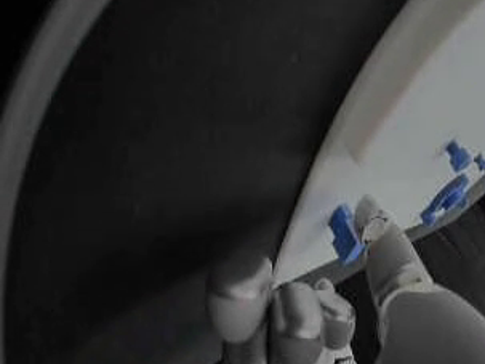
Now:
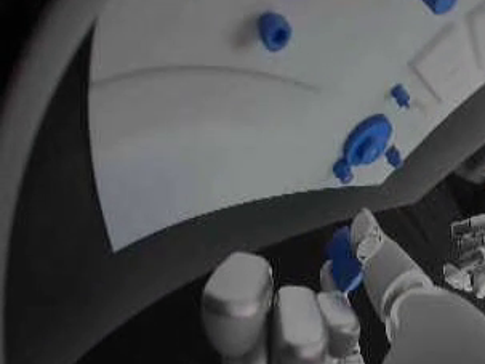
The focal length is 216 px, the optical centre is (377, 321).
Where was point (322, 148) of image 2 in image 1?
[415, 209]
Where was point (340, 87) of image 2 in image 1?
[442, 173]
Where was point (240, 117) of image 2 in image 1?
[384, 202]
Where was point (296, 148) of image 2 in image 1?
[401, 213]
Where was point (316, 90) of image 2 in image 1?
[429, 179]
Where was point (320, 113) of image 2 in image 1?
[425, 190]
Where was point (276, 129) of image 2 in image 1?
[398, 205]
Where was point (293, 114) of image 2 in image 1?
[411, 195]
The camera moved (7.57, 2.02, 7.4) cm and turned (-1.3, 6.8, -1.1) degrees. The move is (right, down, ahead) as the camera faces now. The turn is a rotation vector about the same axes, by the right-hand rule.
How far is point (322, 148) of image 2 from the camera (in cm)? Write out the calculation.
In image 1: (415, 209)
Lens distortion: too large to triangulate
Estimated depth ~ 19.0 cm
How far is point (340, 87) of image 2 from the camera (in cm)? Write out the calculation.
In image 1: (442, 173)
Lens distortion: too large to triangulate
Estimated depth ~ 13.0 cm
